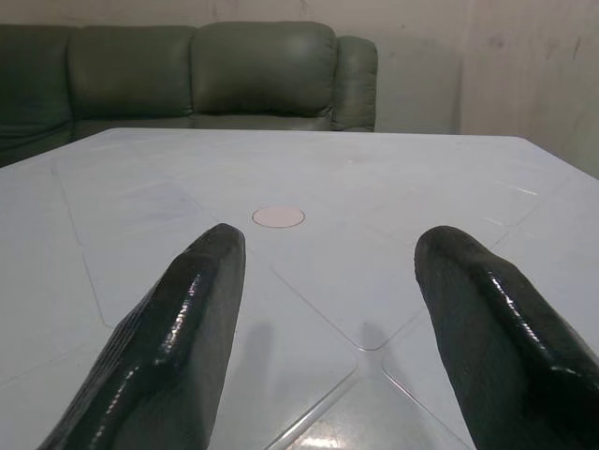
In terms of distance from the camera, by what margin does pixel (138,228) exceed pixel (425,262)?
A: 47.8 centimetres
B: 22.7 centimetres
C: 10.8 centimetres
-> B: 22.7 centimetres
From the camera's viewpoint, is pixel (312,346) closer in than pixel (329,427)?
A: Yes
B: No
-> B: No
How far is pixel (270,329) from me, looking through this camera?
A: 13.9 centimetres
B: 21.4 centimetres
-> B: 21.4 centimetres
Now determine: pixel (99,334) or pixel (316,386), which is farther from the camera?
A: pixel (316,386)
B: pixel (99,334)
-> B: pixel (99,334)
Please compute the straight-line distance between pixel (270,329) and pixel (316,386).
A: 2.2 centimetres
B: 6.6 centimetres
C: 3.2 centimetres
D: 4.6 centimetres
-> D: 4.6 centimetres
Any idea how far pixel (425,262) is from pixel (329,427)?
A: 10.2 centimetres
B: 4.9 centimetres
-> A: 10.2 centimetres
